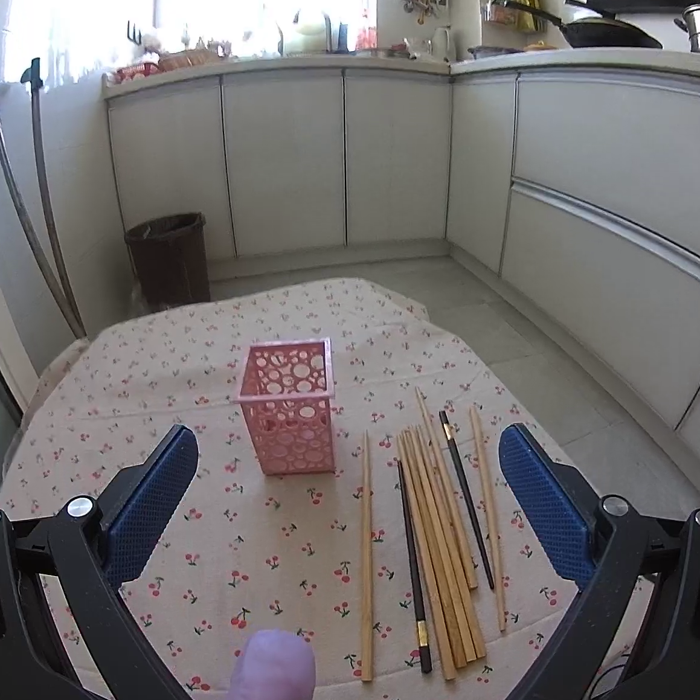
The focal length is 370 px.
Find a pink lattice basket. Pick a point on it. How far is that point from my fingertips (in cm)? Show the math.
Where the fingertips would meet: at (349, 423), depth ≈ 13.1 cm
Pink lattice basket: at (288, 377), depth ≈ 34.7 cm
Forward = object depth - fingertip depth = 34.7 - 13.1 = 21.6 cm
Right of the fingertips ≈ -5.8 cm
Down from the fingertips ≈ 1.4 cm
Distance = √(forward² + right² + down²) = √(21.6² + (-5.8)² + 1.4²) = 22.4 cm
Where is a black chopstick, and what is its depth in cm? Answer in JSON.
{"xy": [442, 415], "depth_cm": 38.1}
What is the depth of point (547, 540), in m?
0.07
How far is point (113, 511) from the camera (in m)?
0.07
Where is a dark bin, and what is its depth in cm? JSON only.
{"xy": [167, 248], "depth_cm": 93.3}
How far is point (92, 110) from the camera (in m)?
0.79
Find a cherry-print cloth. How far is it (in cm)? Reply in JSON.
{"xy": [254, 551], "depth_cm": 25.4}
